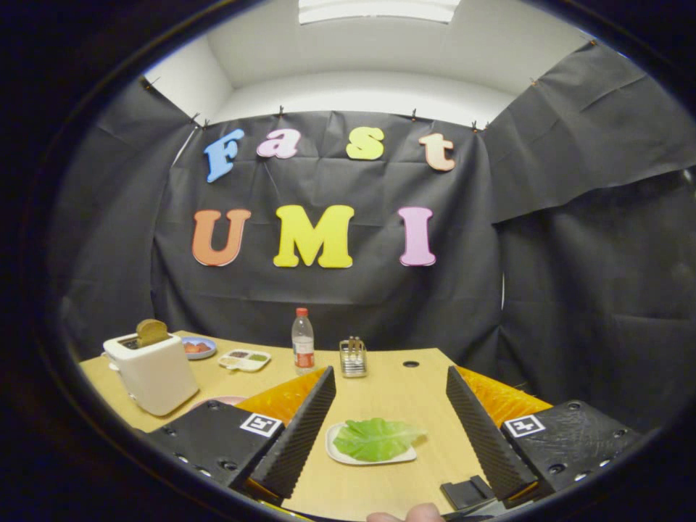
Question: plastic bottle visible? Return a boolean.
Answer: true

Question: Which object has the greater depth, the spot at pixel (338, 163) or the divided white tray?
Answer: the spot at pixel (338, 163)

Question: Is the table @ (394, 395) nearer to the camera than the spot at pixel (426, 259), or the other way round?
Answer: the table @ (394, 395)

